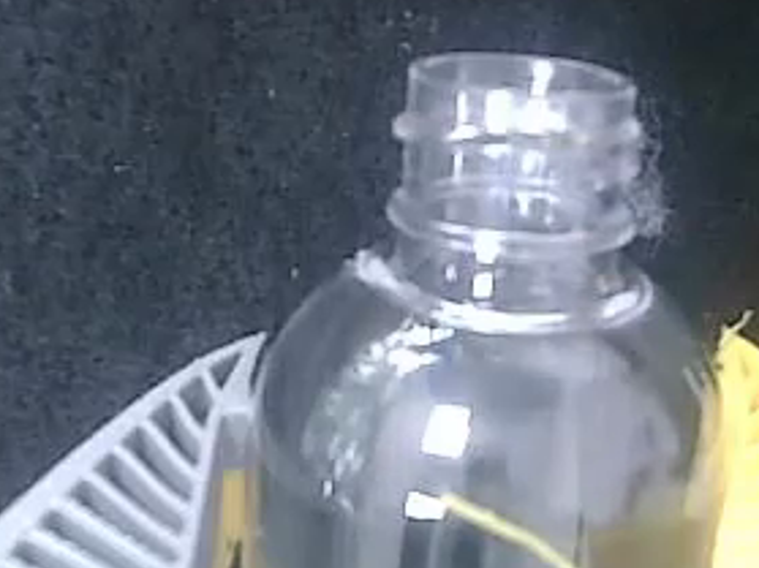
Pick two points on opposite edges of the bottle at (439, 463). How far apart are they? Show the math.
Actual size: about 4.2 cm
Endpoints: (252, 461), (720, 468)
Size in the image = sqrt((720 - 252)^2 + (468 - 461)^2) = 468 px
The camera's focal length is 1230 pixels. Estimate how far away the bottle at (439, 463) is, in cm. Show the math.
Distance from the camera = focal length * actual size / size in the image = 1230 * 4.2 / 468 = 11.0 cm
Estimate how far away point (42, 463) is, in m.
0.153
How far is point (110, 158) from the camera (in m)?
0.155
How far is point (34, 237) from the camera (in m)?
0.154
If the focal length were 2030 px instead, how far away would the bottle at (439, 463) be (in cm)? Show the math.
Distance from the camera = focal length * actual size / size in the image = 2030 * 4.2 / 468 = 18.2 cm
